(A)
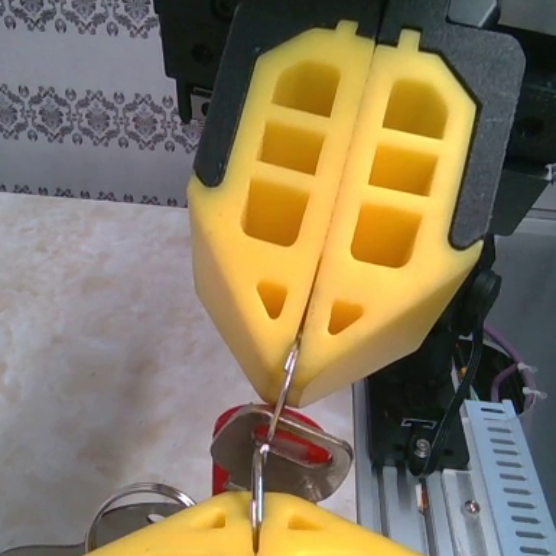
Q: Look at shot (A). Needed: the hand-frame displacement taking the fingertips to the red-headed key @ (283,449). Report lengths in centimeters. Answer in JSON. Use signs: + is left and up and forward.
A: {"left_cm": 0, "up_cm": 1, "forward_cm": 1}
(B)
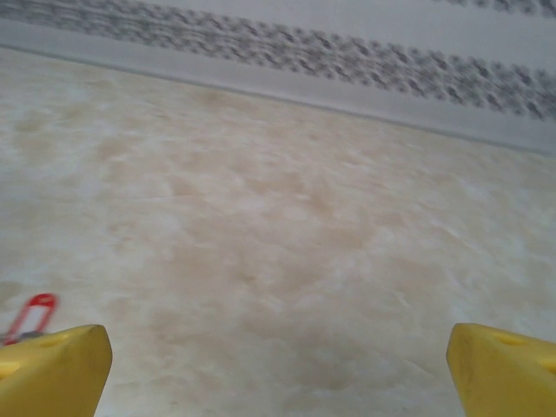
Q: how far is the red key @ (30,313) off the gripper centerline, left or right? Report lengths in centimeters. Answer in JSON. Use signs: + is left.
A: {"left_cm": 21}
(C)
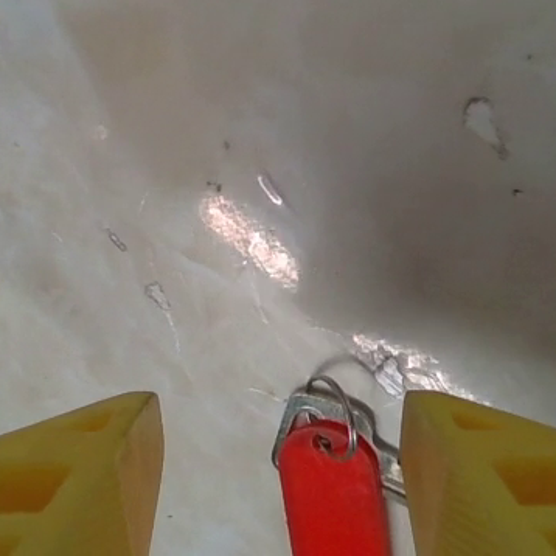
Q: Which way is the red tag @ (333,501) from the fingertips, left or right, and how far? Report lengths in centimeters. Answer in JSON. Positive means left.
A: {"left_cm": -1}
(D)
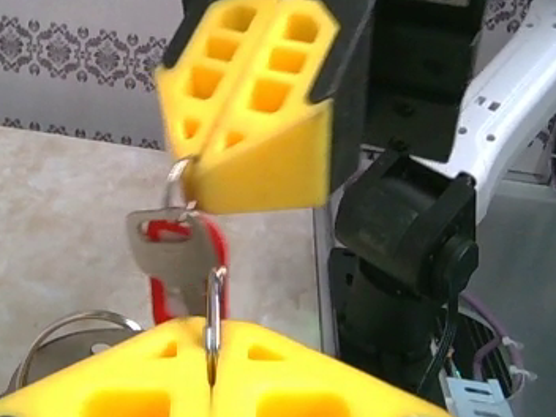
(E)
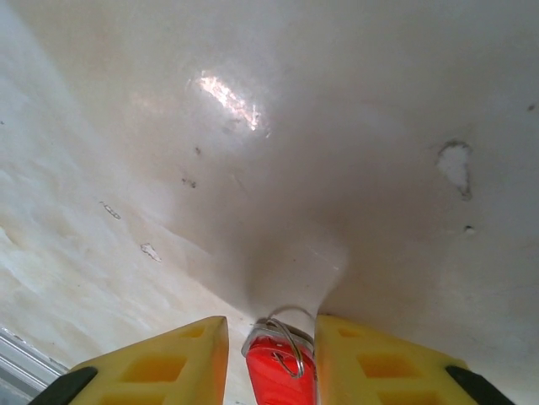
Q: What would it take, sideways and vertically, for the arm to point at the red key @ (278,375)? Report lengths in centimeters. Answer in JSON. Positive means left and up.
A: {"left_cm": 0, "up_cm": -2}
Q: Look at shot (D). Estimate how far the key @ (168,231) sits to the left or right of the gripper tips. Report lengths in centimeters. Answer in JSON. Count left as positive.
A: {"left_cm": 1}
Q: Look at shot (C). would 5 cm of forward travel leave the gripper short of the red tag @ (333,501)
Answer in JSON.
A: {"value": false}
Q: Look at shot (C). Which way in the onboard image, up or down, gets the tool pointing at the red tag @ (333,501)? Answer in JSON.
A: {"value": "down"}
